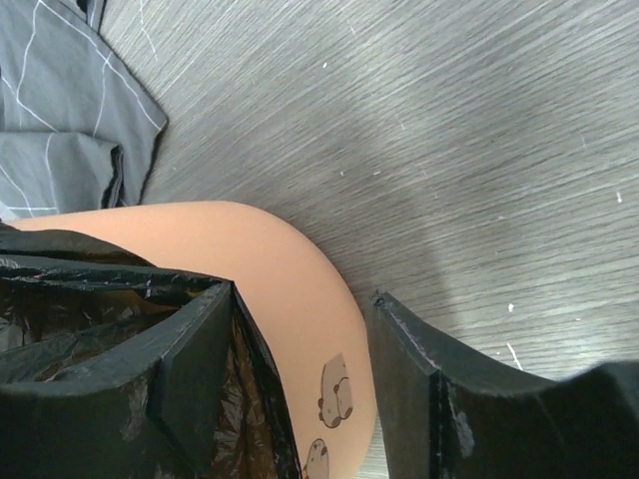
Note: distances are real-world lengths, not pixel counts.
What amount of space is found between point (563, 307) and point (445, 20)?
0.13 meters

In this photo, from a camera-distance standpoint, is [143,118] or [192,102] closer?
[192,102]

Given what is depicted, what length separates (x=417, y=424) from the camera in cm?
8.2

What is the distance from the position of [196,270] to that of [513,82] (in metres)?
0.15

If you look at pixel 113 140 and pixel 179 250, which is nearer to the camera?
pixel 179 250

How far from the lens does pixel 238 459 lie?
0.13 m

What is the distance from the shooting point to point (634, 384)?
35mm

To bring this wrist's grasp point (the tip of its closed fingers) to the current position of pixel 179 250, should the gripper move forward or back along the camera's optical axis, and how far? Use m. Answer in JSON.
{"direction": "forward", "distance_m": 0.027}

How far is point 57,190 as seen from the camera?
38.4cm

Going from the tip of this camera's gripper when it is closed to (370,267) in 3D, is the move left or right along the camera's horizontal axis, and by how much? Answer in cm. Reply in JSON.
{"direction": "right", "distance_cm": 3.6}

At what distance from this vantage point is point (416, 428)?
0.08 meters

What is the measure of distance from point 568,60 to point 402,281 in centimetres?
12.1

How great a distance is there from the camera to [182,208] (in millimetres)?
221

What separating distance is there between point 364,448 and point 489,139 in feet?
0.53

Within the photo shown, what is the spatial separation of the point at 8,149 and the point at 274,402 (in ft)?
1.35

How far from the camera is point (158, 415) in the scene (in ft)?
0.24

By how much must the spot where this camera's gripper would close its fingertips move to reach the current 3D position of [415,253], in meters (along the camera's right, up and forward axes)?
(0.057, 0.012, 0.073)

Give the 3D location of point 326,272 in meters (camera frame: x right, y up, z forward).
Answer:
(0.004, -0.018, 0.227)

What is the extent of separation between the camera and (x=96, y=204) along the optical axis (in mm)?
386

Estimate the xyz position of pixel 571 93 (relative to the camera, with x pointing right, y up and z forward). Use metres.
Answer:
(0.097, 0.056, 0.168)

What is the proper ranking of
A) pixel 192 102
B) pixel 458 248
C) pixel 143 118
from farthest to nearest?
pixel 143 118
pixel 192 102
pixel 458 248

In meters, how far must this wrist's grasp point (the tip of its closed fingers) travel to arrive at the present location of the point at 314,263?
0.07

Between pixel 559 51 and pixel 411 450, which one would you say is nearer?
pixel 411 450

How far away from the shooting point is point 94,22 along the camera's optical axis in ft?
1.14

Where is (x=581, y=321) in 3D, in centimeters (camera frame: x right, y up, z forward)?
(10.9, -3.4, 18.2)

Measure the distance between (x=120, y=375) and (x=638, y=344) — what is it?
18.9 cm

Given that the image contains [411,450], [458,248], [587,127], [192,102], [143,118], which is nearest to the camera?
[411,450]
